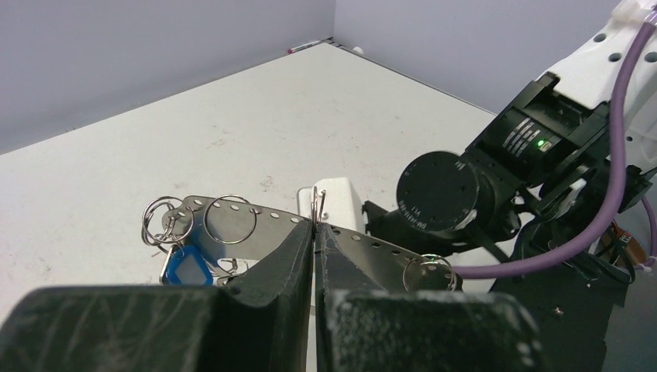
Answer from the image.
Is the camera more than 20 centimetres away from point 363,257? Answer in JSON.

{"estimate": false}

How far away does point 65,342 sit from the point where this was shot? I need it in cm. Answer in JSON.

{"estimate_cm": 3.0}

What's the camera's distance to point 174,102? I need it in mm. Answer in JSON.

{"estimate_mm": 696}

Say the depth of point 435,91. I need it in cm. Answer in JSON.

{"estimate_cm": 81.8}

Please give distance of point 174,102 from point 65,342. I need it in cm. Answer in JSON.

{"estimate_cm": 75.3}

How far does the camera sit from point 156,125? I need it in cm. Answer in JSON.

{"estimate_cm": 63.6}

